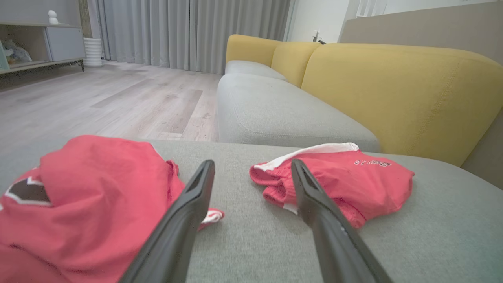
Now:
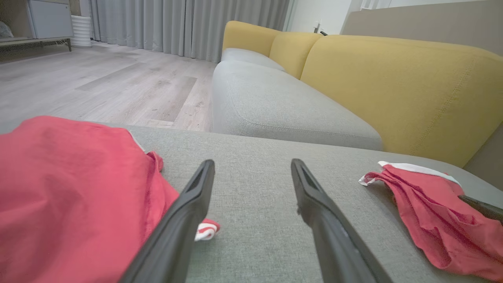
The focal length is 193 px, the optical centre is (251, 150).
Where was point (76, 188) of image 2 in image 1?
[118, 187]
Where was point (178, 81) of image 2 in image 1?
[185, 95]
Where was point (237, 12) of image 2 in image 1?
[239, 25]
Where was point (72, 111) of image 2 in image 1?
[88, 128]
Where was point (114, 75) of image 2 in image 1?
[125, 92]
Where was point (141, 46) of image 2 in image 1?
[149, 63]
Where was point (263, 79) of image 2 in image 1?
[264, 90]
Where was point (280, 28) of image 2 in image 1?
[281, 38]
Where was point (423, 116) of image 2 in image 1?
[415, 118]
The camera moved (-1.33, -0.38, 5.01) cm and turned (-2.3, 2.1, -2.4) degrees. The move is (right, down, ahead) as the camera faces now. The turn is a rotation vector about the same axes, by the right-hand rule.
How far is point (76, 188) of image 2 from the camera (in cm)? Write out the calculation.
Same point in image 1: (118, 187)
Lens distortion: too large to triangulate
Depth ~ 13.8 cm
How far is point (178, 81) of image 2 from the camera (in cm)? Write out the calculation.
Same point in image 1: (185, 95)
Lens distortion: small
Corrected for the turn = (185, 95) rotated by (2.3, -2.1, 2.4) degrees = (179, 83)
Disparity in y = 83 - 81 = 2 px, too small to triangulate
Depth ~ 185.9 cm
